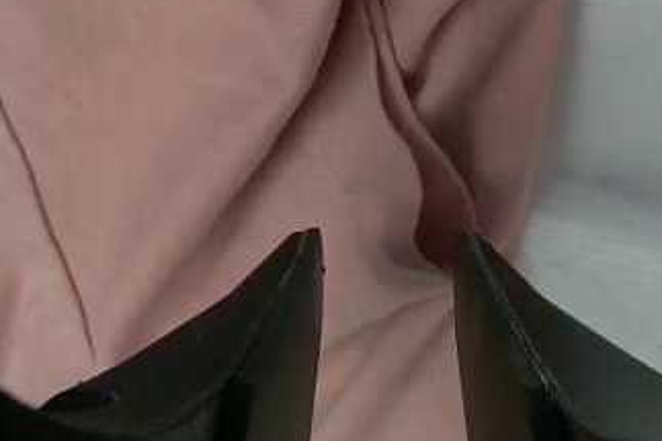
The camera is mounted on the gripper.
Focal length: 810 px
To get my fingers lined up with the cloth at pixel <441, 210>, which way and how far do I move sideways?
1.1 centimetres to the right
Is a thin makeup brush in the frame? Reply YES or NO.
NO
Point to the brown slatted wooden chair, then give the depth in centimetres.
No brown slatted wooden chair in view
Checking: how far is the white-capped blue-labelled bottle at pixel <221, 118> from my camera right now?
No white-capped blue-labelled bottle visible
